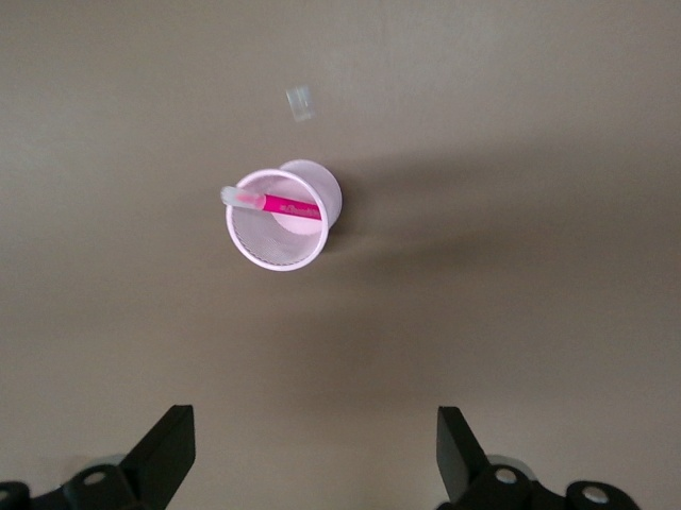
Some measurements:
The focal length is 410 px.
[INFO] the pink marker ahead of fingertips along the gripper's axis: 181 millimeters.
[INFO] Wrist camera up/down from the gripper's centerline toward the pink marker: Up.
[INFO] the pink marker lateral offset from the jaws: 76 millimeters to the left.
